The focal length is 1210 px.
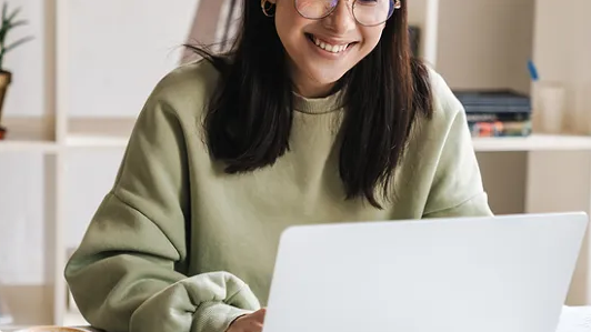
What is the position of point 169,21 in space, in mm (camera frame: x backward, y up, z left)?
(-2993, 356, 311)

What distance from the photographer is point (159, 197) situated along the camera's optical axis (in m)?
1.59

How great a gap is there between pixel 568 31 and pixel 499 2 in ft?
0.88

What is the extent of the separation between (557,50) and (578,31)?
0.36ft

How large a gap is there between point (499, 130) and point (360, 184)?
1104mm

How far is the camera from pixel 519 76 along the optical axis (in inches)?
122

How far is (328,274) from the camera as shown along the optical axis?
1.11 metres

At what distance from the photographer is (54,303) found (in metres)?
2.64

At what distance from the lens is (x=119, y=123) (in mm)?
2827

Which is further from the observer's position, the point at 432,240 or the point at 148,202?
the point at 148,202

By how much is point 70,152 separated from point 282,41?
4.24ft

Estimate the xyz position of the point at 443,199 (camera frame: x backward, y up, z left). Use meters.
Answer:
(-1.74, -0.05, -0.21)

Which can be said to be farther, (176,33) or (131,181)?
(176,33)

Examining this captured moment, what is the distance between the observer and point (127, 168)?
1622 mm

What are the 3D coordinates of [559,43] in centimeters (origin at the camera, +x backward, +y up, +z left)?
(-291, 30, -64)

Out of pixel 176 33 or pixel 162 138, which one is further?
pixel 176 33

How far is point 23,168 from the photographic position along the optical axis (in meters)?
3.02

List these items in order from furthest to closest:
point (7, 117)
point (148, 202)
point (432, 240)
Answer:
point (7, 117) > point (148, 202) > point (432, 240)

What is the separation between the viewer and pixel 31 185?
3034 millimetres

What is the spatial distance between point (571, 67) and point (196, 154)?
4.87 ft

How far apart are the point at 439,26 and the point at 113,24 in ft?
2.67

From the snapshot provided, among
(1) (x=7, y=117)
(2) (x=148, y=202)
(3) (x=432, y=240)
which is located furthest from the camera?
(1) (x=7, y=117)

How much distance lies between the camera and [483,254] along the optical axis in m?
1.15
